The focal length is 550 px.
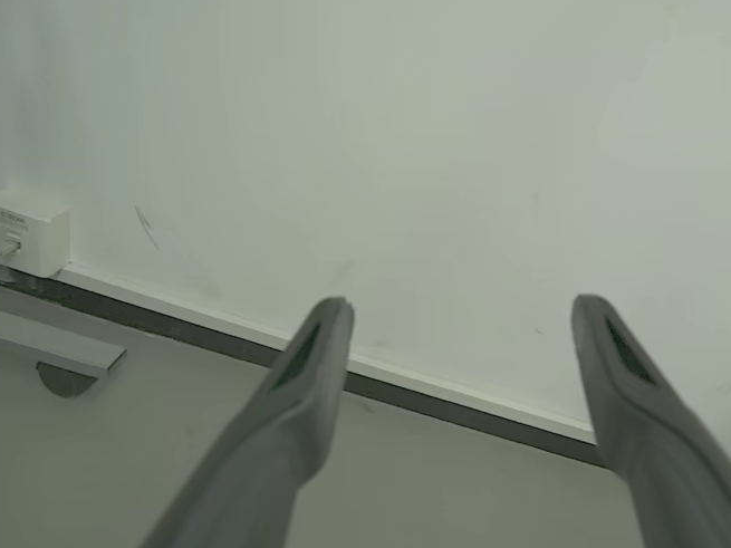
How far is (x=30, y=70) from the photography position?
69.9cm

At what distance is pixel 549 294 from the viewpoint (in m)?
0.69

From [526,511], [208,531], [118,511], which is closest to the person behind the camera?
[208,531]

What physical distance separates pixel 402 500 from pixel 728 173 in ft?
1.84

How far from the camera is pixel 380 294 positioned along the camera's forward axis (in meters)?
0.74

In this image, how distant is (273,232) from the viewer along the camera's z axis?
73.1cm

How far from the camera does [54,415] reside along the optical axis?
701 mm

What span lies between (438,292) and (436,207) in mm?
122

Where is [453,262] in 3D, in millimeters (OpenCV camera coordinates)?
(115, -14, 697)

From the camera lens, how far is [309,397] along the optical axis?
3.35 inches

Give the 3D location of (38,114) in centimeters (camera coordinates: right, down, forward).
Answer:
(-39.9, -19.7, 72.5)

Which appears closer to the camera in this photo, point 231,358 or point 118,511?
point 118,511

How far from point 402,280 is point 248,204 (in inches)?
8.58

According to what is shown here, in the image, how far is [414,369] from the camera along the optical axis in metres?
0.79

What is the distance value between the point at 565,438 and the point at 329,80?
1.960 ft

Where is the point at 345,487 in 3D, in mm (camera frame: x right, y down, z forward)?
(-23, 267, 696)

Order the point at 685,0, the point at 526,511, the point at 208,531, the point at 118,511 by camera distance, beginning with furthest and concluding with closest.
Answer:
the point at 526,511 → the point at 118,511 → the point at 685,0 → the point at 208,531

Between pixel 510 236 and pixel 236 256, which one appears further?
pixel 236 256

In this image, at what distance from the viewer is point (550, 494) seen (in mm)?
745

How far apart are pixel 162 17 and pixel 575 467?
80.9 cm

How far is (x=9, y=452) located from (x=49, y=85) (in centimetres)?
42.6

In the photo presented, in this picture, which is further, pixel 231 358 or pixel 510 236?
pixel 231 358

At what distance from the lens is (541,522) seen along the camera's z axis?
70.4 cm
